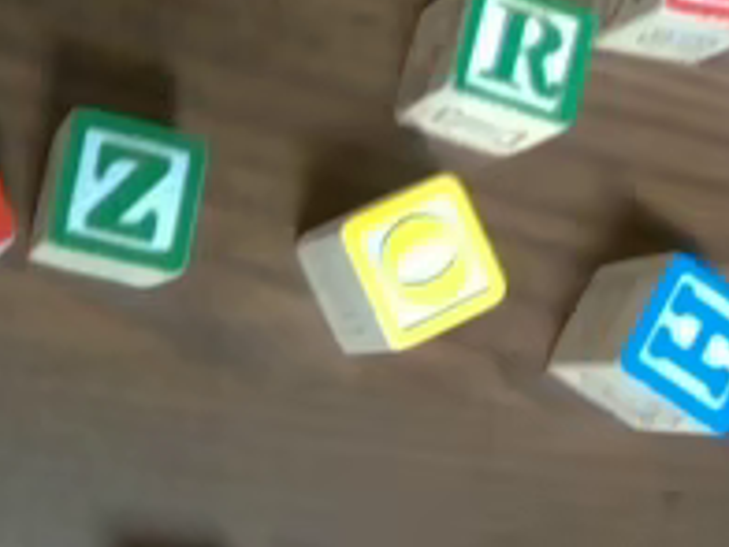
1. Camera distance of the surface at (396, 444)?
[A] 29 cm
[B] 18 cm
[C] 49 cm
A
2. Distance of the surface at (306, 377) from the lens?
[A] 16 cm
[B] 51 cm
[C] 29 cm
C
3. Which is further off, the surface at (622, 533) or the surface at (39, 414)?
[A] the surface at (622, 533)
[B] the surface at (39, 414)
A
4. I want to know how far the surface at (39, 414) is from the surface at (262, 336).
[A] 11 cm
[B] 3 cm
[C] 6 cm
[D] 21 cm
C
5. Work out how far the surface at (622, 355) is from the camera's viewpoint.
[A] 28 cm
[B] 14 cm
A
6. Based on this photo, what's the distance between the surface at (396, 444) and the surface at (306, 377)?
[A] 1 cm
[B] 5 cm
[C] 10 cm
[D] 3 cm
D
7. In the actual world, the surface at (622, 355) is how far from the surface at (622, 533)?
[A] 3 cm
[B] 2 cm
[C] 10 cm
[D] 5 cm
D
